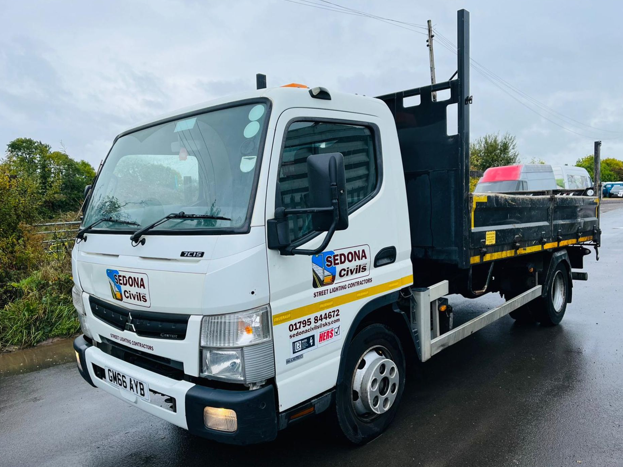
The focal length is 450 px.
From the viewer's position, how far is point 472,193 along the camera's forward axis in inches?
147

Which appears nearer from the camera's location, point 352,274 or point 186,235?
point 186,235

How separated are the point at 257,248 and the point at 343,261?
704 millimetres

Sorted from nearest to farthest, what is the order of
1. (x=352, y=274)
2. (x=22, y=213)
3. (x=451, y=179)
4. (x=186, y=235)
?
1. (x=186, y=235)
2. (x=352, y=274)
3. (x=451, y=179)
4. (x=22, y=213)

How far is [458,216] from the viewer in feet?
11.6

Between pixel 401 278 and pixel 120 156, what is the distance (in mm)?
2278

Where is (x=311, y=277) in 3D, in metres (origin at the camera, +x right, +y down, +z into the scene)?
(0.00, 0.25, 2.62)

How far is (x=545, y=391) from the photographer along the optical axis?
3937mm

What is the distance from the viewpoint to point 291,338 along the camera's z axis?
2.48m

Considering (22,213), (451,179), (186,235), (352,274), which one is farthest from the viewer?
(22,213)

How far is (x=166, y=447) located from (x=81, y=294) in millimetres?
1253

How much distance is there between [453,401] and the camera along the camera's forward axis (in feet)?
12.5

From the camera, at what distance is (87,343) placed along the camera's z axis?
3.25m

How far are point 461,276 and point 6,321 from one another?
5.79m

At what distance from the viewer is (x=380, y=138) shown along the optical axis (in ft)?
10.5

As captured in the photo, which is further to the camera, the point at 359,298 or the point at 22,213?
the point at 22,213

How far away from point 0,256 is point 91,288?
491 centimetres

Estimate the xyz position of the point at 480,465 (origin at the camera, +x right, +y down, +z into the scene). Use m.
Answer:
(1.09, 1.49, 2.90)

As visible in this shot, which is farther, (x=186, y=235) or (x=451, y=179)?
(x=451, y=179)

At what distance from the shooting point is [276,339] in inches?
94.3

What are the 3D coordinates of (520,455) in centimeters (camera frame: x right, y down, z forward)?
(139, 148, 301)

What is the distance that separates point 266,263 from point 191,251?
394 millimetres

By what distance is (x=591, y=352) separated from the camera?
4.83m
